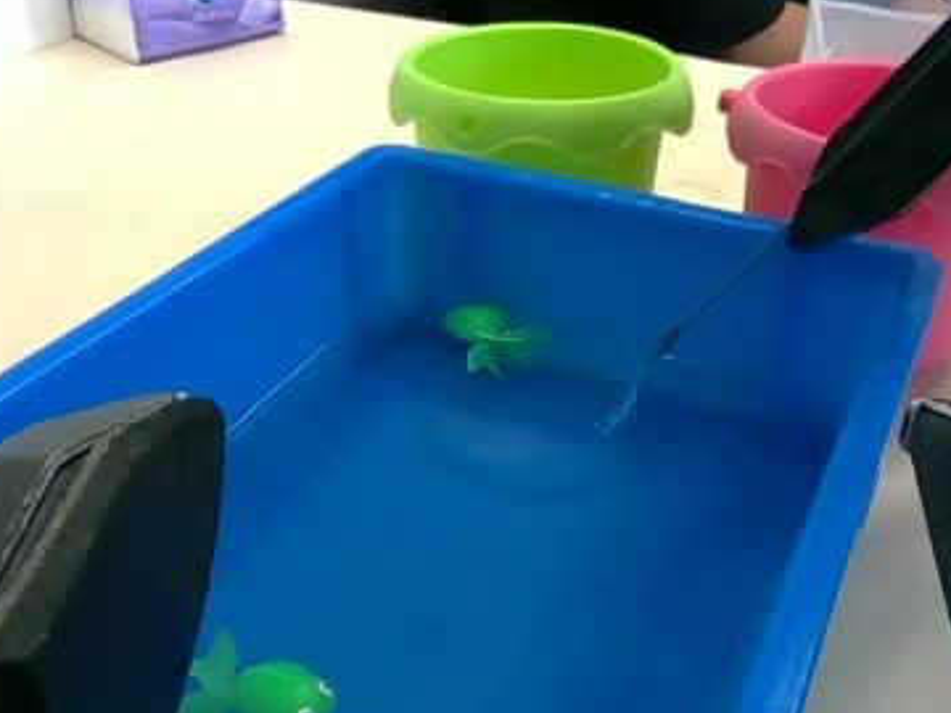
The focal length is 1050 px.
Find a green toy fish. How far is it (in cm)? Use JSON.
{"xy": [495, 341], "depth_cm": 37.5}
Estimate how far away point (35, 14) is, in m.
0.722
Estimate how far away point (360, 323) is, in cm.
38.3
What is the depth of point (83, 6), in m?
0.728
